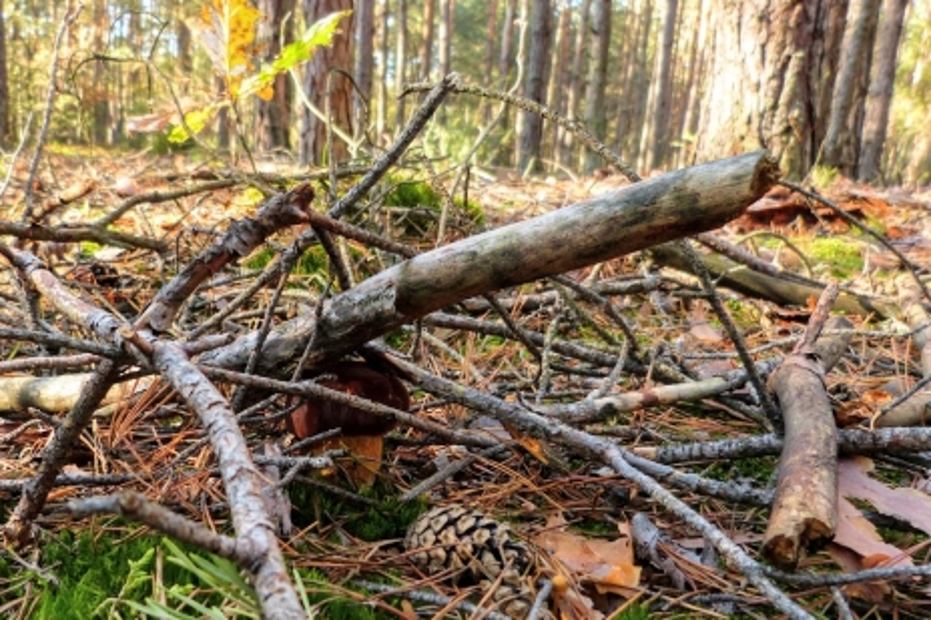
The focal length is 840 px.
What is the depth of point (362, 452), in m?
0.433
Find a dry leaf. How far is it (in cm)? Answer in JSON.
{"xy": [592, 556], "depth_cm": 37.3}
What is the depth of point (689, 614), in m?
0.344
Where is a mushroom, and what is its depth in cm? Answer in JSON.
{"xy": [352, 418], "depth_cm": 41.1}
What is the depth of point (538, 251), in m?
0.312
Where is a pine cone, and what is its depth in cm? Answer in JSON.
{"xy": [462, 544], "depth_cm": 37.0}
